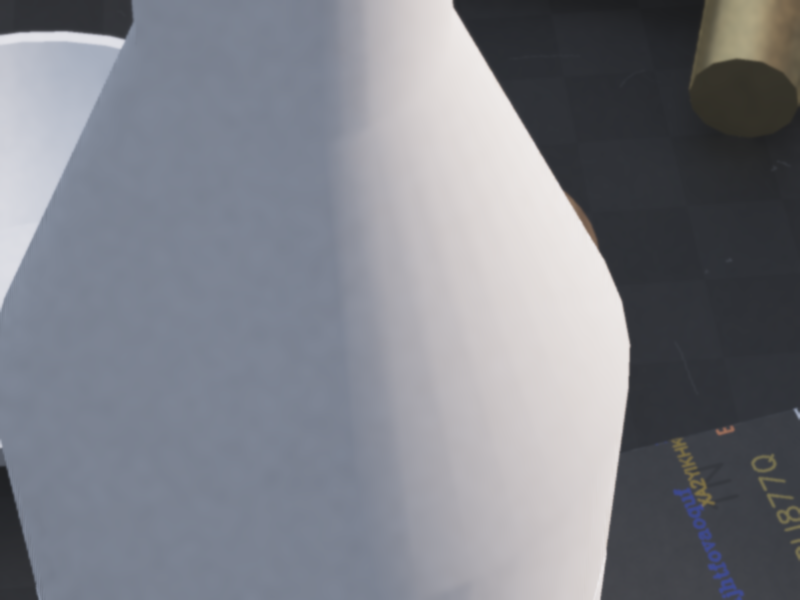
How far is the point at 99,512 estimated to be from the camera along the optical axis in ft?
0.76

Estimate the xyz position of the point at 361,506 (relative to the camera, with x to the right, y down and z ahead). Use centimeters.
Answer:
(-0.4, 2.2, 22.3)

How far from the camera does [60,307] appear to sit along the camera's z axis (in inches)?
9.01

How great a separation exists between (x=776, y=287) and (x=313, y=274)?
30.7cm

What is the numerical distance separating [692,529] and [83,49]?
0.18m

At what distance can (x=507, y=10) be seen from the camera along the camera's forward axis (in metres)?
0.56

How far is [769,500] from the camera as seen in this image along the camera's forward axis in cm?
42.9

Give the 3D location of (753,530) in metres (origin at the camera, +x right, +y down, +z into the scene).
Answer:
(0.071, 0.046, 0.424)

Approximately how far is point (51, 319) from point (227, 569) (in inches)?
1.31

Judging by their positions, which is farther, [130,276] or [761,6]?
[761,6]

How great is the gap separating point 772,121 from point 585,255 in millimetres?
294

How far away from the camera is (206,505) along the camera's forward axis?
0.22 metres

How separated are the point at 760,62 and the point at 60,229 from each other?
31.3 cm

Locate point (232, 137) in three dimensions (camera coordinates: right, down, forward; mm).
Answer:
(-16, -16, 204)

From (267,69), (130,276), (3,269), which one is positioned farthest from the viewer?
(3,269)

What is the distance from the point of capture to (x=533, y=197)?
0.749 ft

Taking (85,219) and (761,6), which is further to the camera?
(761,6)

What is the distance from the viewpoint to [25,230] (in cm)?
50.7

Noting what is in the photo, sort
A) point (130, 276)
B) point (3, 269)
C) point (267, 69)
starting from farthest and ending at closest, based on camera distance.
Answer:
point (3, 269) → point (130, 276) → point (267, 69)

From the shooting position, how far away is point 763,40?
0.52 metres

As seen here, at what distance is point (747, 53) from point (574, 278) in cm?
29.0

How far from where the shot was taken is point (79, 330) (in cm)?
22.6
